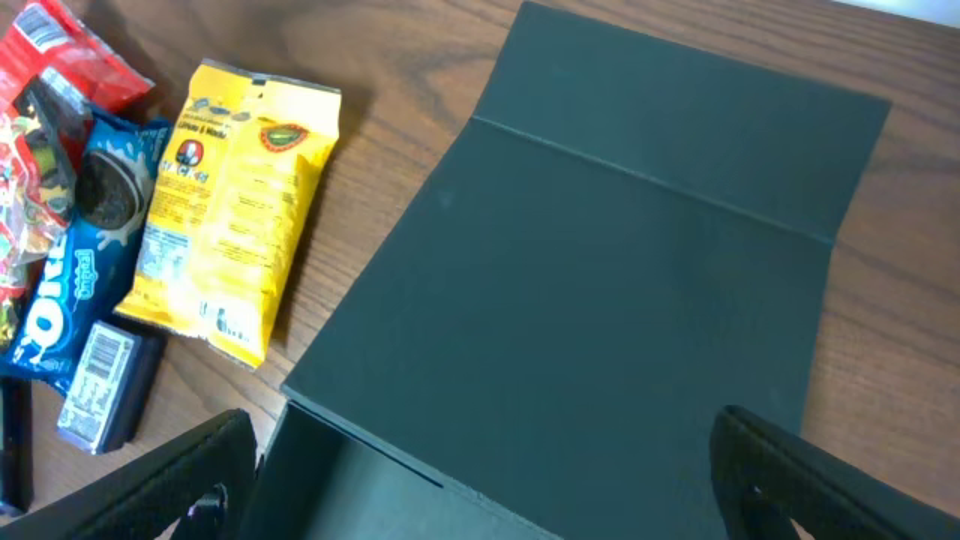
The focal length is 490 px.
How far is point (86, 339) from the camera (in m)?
0.30
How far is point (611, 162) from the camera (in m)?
0.26
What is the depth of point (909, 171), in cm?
23.6
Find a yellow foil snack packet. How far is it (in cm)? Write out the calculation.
Location: (255, 134)
Edge pixels: (188, 334), (273, 75)
Size in pixels = sqrt((273 - 188)^2 + (334 - 75)^2) = 273 px
Real size: about 16.9 cm
Distance = focal length * real size / size in pixels = 490 * 16.9 / 273 = 30.3 cm
